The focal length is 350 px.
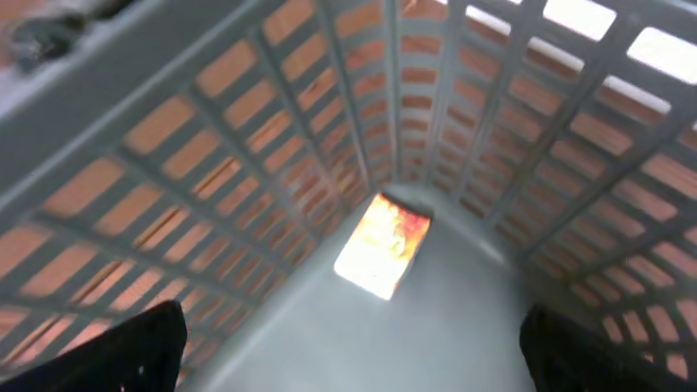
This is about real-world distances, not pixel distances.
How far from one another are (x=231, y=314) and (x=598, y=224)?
25.6cm

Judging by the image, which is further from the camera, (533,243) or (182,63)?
(533,243)

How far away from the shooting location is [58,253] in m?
0.139

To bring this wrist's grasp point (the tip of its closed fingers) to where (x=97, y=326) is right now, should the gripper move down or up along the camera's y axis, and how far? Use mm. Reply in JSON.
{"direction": "down", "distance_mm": 32}

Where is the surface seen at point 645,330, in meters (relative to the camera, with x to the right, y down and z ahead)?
(0.186, 0.085, 0.221)

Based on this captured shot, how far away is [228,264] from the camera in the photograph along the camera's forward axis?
8.98 inches

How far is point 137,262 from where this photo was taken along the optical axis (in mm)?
172

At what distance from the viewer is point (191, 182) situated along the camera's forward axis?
0.545 ft

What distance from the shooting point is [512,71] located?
17.6 cm

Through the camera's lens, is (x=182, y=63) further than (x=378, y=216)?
No

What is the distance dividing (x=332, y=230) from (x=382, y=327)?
0.090 m

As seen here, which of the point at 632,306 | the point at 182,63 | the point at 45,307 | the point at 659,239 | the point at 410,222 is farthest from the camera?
the point at 410,222

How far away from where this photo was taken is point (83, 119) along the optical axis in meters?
0.115

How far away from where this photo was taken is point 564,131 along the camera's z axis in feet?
0.588

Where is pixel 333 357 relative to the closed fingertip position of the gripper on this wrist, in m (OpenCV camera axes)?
(-0.013, 0.095, 0.186)

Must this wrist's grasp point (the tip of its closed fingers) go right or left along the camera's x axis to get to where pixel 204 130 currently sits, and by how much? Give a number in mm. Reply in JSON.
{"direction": "left", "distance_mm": 63}

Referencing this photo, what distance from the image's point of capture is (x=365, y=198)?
31.2cm

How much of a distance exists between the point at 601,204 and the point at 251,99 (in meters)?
0.193

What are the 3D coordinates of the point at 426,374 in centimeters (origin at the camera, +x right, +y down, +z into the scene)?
(5.8, 13.6, 27.0)

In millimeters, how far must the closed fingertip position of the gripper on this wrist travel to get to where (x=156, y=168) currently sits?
107

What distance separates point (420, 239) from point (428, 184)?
5.3 centimetres

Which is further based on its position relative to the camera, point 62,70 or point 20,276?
point 20,276

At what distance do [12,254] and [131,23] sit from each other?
3.69 inches

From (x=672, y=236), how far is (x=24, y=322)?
11.80 inches

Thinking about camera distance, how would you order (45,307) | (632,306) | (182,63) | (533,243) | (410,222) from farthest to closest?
(410,222), (533,243), (632,306), (45,307), (182,63)

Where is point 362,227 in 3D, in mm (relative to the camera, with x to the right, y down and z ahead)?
(9, 26, 304)

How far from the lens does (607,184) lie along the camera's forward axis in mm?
183
